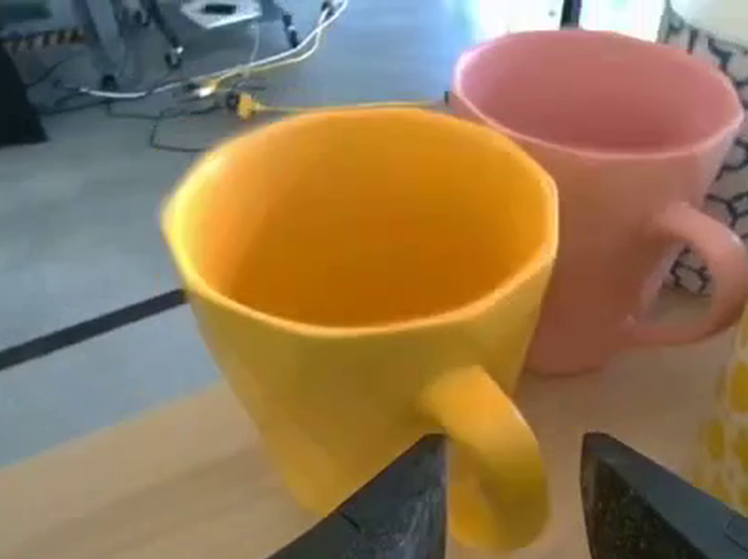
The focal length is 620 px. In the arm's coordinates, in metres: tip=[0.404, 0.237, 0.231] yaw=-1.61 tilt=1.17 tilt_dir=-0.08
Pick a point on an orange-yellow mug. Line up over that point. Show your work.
Orange-yellow mug: at (364, 286)
Going straight down, the gripper lands at: (504, 487)
Gap right in the picture ≈ -0.036 m
Gap up in the picture ≈ 0.087 m
Picture right, in the arm's axes = (cos(yaw), sin(yaw)) = (cos(-1.61), sin(-1.61)) = (-0.039, -0.999)
Picture up, in the arm's axes = (-sin(yaw), cos(yaw)) = (0.999, -0.039)
Move = gap right * picture right + gap up * picture up = -0.036 * (-0.039, -0.999) + 0.087 * (0.999, -0.039) = (0.088, 0.033) m
Target = tip + move = (0.404, 0.237) + (0.088, 0.033) = (0.492, 0.270) m
Length of the move = sqrt(0.088^2 + 0.033^2) = 0.094 m
Lined up to begin with (within 0.02 m)? 0.094 >= 0.02, so no
